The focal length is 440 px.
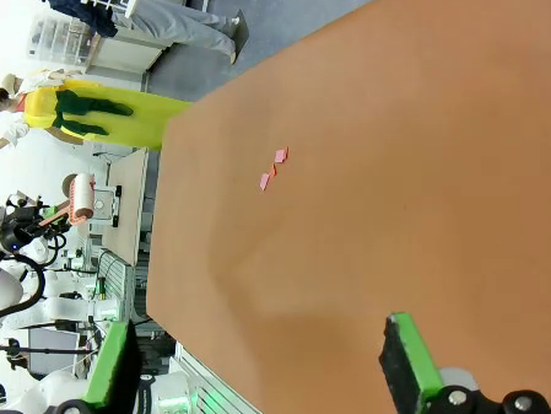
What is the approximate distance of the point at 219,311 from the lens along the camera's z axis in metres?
0.837

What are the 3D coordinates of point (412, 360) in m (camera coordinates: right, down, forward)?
(0.040, 0.044, 0.119)

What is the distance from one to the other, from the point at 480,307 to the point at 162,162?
1095mm

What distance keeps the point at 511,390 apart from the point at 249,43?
116.31 inches

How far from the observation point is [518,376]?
31.6cm

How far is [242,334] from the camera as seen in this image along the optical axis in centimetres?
74.1

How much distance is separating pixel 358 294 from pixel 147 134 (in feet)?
8.646

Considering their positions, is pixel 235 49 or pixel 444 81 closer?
pixel 444 81

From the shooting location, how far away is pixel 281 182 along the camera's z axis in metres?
0.691

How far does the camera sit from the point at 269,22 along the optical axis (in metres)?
2.733

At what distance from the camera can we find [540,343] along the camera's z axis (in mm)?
305

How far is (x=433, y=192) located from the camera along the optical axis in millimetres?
430

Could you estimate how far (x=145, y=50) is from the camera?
4199mm

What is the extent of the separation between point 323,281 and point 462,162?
24.8cm

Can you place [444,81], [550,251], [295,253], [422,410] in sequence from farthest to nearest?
1. [295,253]
2. [444,81]
3. [550,251]
4. [422,410]

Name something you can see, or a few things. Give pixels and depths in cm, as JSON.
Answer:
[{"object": "bench", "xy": [426, 166], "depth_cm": 44.2}]

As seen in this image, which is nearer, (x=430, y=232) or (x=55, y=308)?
(x=430, y=232)

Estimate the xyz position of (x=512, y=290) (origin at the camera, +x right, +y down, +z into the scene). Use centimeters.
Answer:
(20.3, 6.9, 33.8)
